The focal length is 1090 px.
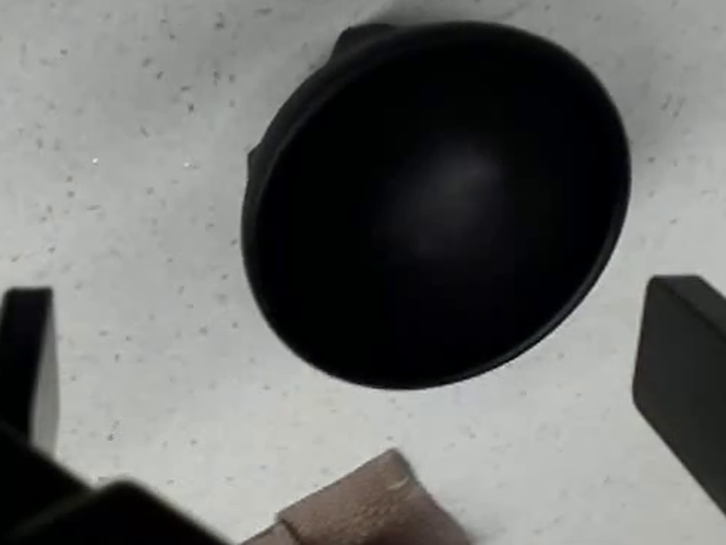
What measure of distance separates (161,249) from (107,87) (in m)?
0.065

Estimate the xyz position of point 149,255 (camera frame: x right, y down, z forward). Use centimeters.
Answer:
(-7.6, -0.6, 38.2)

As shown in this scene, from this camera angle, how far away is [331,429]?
44.9 cm

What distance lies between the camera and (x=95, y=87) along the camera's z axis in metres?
0.345

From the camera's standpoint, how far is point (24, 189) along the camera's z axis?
0.353 metres

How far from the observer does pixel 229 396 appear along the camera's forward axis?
0.424m

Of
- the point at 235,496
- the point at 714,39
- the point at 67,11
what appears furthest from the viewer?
the point at 235,496

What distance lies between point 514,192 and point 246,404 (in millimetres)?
131

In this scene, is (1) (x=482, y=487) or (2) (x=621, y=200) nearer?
(2) (x=621, y=200)

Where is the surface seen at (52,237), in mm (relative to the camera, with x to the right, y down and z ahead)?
(-107, -12, 365)

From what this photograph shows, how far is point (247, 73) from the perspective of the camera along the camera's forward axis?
361 mm

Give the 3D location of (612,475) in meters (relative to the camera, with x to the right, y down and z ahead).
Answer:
(0.105, 0.088, 0.513)

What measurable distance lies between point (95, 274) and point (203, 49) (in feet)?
0.295

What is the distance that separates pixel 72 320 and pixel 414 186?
131 millimetres

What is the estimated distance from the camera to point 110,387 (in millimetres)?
404

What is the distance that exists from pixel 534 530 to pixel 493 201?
0.189 metres

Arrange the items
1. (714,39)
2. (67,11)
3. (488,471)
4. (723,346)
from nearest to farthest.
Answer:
(723,346) → (67,11) → (714,39) → (488,471)

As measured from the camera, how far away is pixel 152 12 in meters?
0.339

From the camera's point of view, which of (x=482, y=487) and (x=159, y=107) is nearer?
(x=159, y=107)

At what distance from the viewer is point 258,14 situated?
35.2cm

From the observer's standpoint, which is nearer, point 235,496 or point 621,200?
point 621,200

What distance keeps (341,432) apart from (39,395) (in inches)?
13.00

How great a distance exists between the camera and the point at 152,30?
34.2 centimetres
